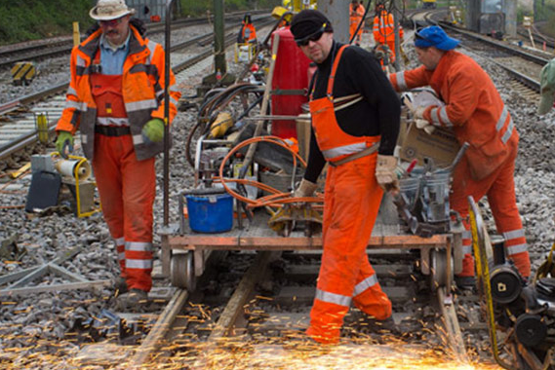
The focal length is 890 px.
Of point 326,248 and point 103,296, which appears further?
point 103,296

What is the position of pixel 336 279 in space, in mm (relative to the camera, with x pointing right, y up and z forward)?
(331, -538, 5004)

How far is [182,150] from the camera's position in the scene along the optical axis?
11.9m

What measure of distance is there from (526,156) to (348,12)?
121 inches

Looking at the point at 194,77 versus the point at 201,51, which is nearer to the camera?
the point at 194,77

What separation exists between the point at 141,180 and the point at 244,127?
1.66 m

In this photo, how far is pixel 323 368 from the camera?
15.8ft

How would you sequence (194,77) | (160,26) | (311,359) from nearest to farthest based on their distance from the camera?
(311,359) < (194,77) < (160,26)

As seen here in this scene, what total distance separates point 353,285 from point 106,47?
243cm

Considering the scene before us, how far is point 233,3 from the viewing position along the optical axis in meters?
65.1

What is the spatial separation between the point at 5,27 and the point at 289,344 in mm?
31378

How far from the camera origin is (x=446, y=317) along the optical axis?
205 inches

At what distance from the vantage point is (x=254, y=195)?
643cm

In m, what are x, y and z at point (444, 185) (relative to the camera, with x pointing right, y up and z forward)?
(1.11, 0.00, 5.83)

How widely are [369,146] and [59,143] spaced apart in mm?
2421

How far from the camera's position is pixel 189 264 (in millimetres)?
5848

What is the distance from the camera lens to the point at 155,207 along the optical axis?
8.77 metres

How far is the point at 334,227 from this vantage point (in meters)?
5.08

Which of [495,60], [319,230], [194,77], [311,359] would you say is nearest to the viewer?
[311,359]

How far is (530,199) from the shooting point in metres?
9.02

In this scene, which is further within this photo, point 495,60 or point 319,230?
point 495,60

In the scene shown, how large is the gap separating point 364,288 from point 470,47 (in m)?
27.4

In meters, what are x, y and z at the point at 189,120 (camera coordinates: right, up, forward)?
(-1.38, 1.03, 14.15)
